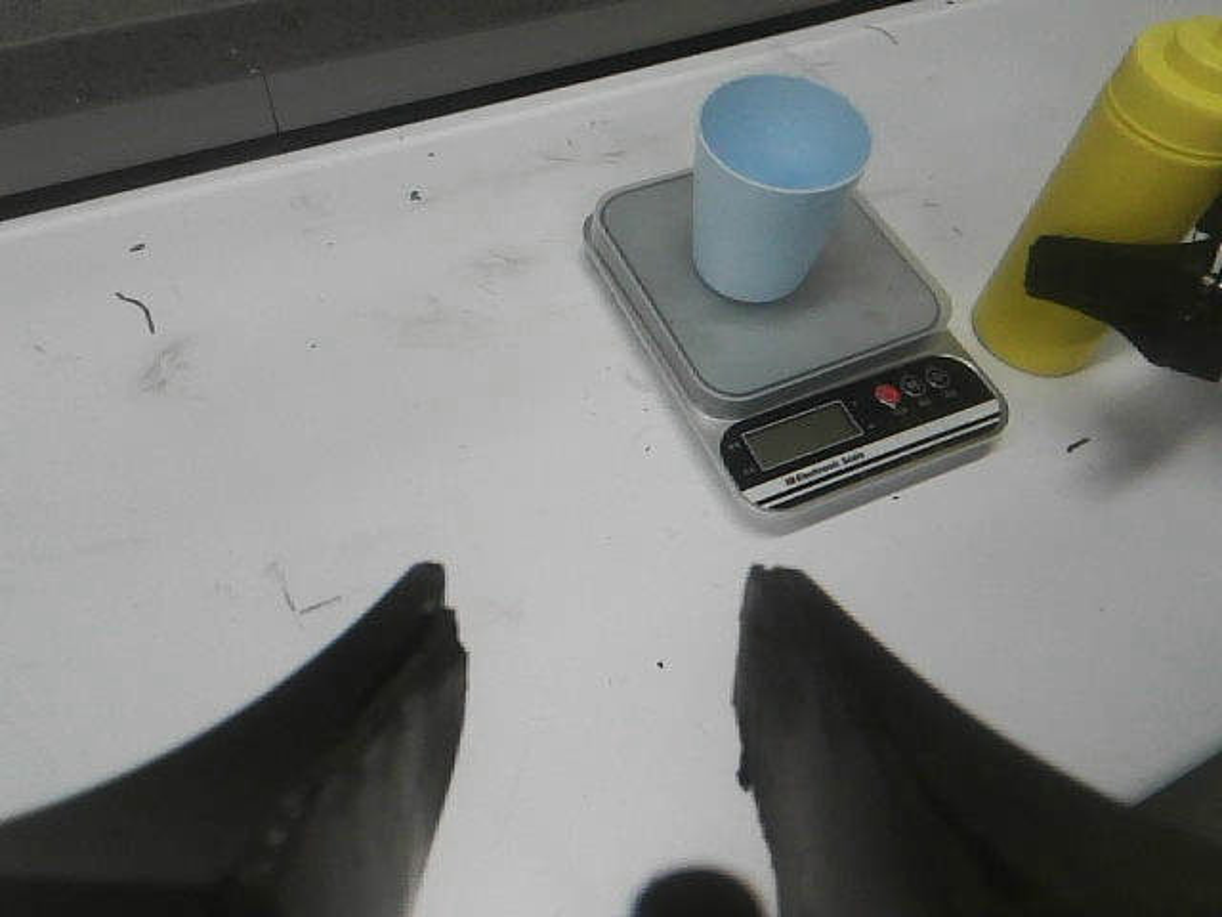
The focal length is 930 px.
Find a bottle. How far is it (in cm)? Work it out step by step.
Pixel: (1135, 176)
Endpoints: (1062, 158), (1184, 233)
Size in the image = sqrt((1184 - 1062)^2 + (233 - 158)^2) = 143 px
Actual size ≈ 5.9 cm
Distance = focal length * actual size / size in the image = 930 * 5.9 / 143 = 38.4 cm
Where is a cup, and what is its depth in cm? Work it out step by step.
Pixel: (783, 142)
Endpoints: (781, 75), (781, 297)
Size in the image = 297 - 75 = 222 px
Actual size ≈ 9.8 cm
Distance = focal length * actual size / size in the image = 930 * 9.8 / 222 = 41.1 cm
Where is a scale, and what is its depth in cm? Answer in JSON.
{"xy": [829, 396], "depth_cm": 44.2}
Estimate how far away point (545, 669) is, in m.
0.38
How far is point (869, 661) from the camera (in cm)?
9.3
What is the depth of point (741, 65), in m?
0.62
